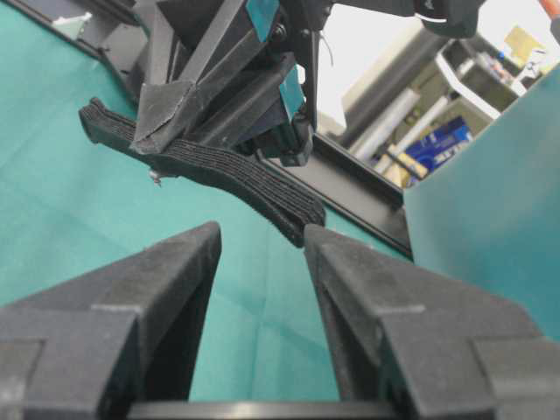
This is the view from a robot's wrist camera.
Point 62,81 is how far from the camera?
56.4 cm
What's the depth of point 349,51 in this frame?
275.1 cm
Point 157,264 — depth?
10.1 cm
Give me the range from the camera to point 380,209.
83.3 cm
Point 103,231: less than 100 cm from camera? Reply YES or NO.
YES
